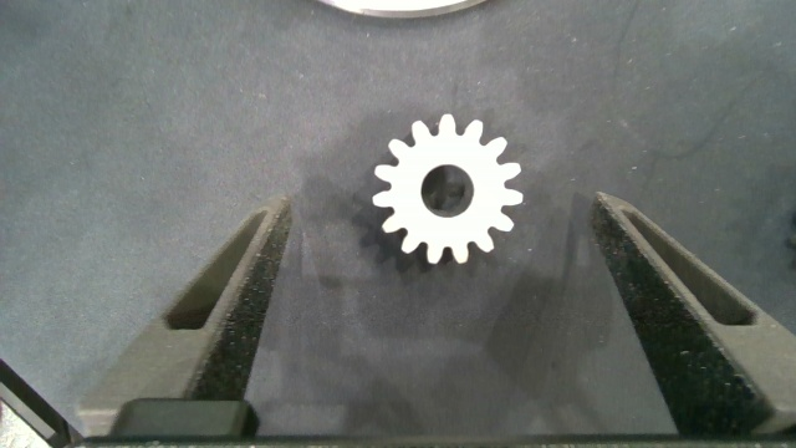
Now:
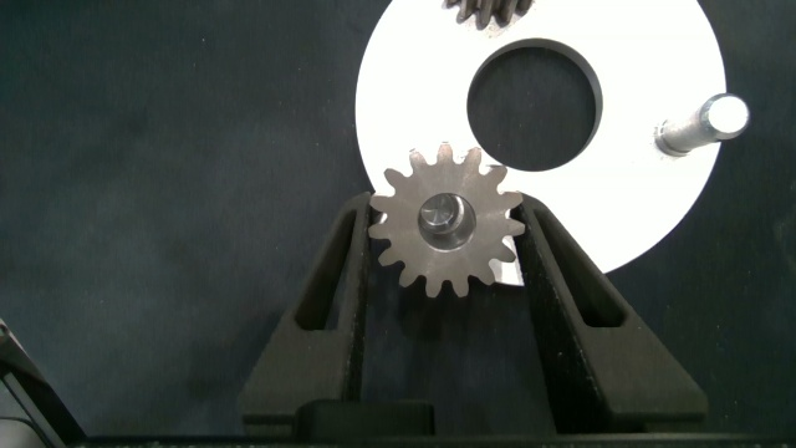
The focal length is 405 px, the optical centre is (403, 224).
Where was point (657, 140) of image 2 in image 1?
out of view
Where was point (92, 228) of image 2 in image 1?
out of view
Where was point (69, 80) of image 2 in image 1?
out of view
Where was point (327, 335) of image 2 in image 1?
on the gripper
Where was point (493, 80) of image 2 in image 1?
out of view
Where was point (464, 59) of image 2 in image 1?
out of view
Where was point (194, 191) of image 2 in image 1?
out of view
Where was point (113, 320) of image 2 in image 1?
out of view
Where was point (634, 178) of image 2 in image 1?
out of view
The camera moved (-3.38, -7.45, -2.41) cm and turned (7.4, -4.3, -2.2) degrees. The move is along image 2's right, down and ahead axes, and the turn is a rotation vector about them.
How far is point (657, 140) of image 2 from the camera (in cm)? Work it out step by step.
Match in image 1: out of view, so can't triangulate
Depth by eye ~ 15.1 cm
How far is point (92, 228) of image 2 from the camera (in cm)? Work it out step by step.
Match in image 1: out of view, so can't triangulate
Depth by eye ~ 17.8 cm
